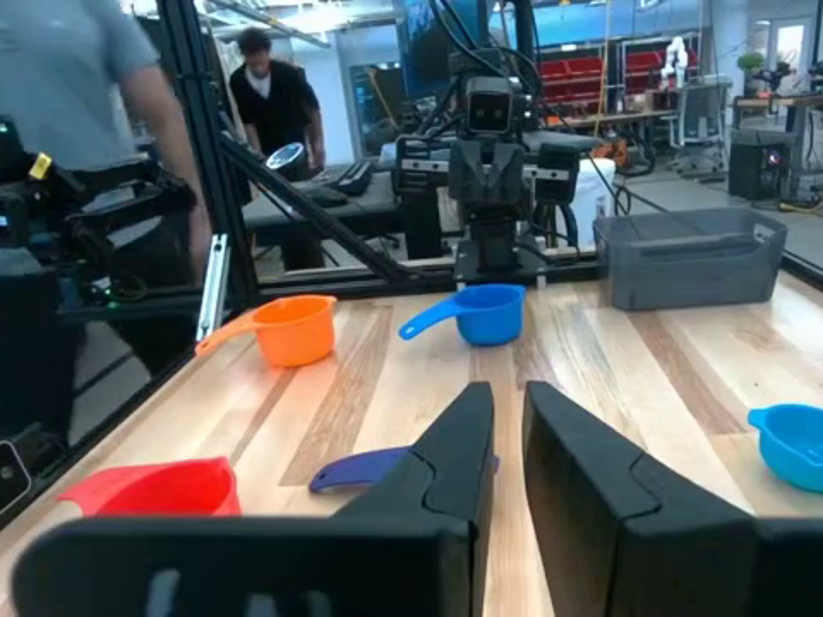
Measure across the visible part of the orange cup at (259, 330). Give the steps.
Real size ≈ 12.5 cm
Edges: (218, 330), (333, 330)
Size in the image = 333 - 218 = 115 px
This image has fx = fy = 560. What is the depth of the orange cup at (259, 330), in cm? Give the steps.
Depth = focal length * real size / size in the image = 560 * 12.5 / 115 = 60.9 cm
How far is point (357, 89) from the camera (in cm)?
391.7
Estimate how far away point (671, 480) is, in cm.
6.7
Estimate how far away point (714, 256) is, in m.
0.61
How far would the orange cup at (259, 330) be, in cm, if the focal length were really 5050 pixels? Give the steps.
Depth = focal length * real size / size in the image = 5050 * 12.5 / 115 = 548.9 cm
